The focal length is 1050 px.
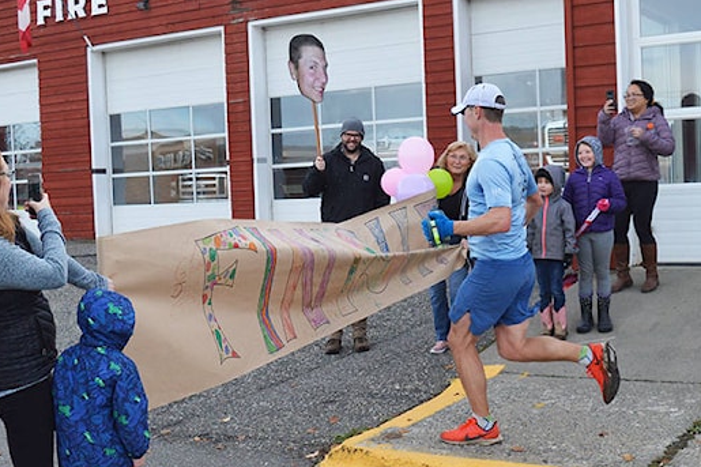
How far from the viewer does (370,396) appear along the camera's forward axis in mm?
7536

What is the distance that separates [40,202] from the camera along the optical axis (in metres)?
4.37

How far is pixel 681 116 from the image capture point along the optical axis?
35.9ft

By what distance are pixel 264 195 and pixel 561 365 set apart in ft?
31.1

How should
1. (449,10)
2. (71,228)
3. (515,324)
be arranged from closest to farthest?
(515,324), (449,10), (71,228)

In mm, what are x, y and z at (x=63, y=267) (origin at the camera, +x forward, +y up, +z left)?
(4234, -137, 1150)

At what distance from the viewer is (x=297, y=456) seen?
6.33m

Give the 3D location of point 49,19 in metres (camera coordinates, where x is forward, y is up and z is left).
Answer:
(19.18, 3.86, 5.43)

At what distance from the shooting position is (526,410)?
672cm

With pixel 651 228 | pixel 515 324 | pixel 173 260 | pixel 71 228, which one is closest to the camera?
pixel 173 260

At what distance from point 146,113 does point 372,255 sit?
12837mm

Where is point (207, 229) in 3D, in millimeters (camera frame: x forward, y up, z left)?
(5217, 20, 708)

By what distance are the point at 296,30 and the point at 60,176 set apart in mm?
5797

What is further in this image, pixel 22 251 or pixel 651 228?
pixel 651 228

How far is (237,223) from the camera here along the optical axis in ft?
18.2

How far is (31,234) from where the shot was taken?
4300 millimetres

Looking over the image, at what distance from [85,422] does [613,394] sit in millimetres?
3070

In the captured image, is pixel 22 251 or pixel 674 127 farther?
pixel 674 127

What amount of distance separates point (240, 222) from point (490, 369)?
294cm

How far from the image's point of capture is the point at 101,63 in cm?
1888

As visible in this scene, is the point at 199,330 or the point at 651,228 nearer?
the point at 199,330

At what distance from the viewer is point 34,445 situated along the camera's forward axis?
4258mm

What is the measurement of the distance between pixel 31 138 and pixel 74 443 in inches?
674
